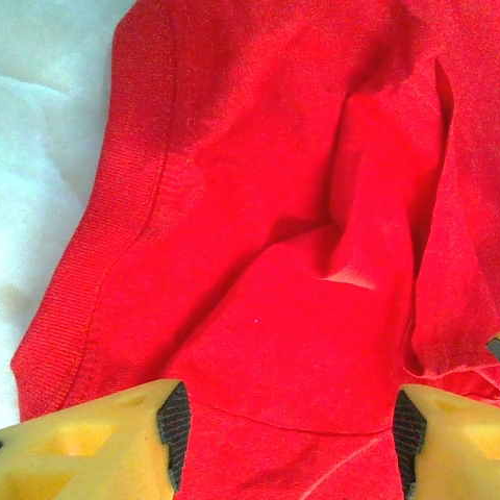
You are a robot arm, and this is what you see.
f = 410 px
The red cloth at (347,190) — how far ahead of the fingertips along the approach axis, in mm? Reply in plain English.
To be level with the red cloth at (347,190), the gripper must still advance 98 millimetres.
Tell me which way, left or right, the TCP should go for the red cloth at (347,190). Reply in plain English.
Horizontally, the red cloth at (347,190) is offset from the gripper to the right.
